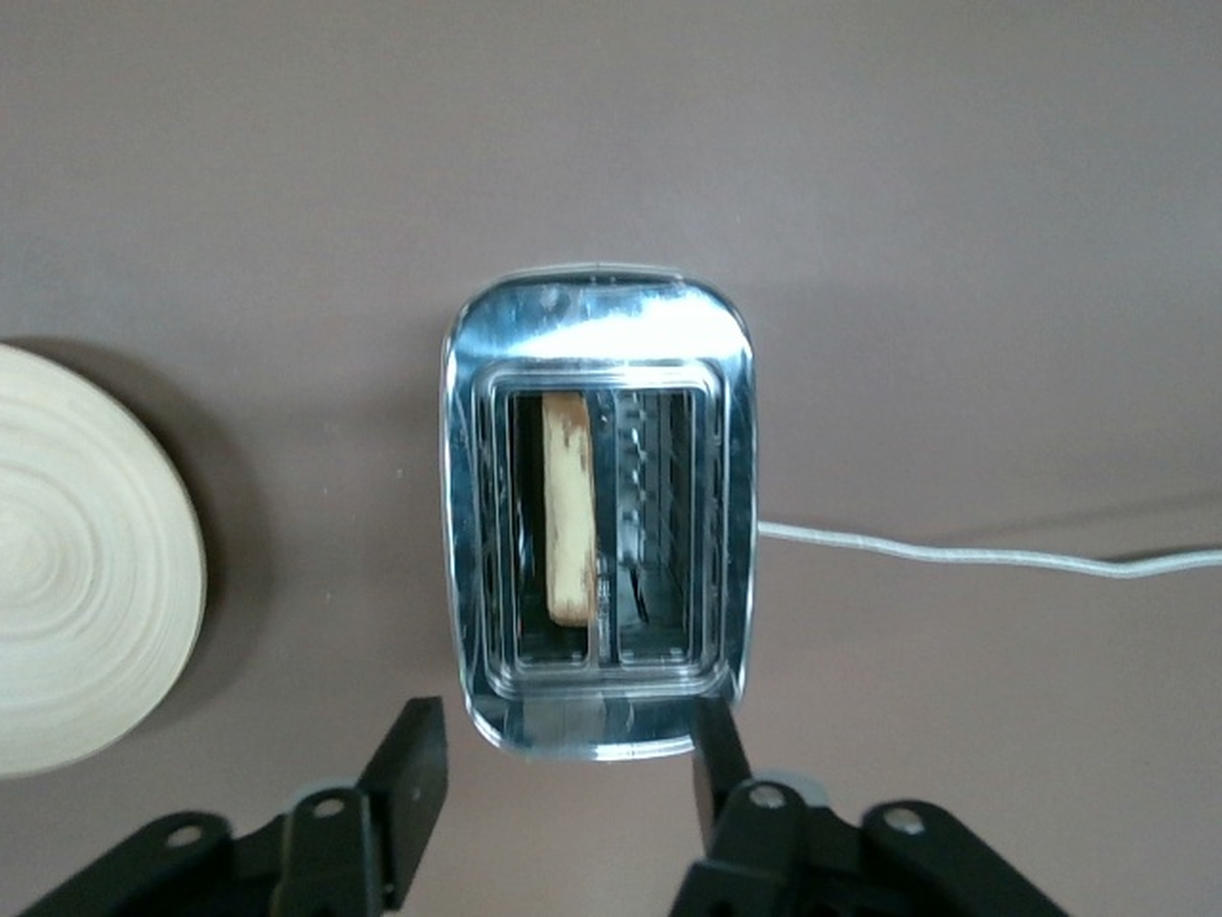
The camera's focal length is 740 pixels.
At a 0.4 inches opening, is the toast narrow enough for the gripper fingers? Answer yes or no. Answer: no
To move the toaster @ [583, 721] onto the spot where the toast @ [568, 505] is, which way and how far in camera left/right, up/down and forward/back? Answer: left 0.2 inches, then up 4.4 inches, then back 1.2 inches
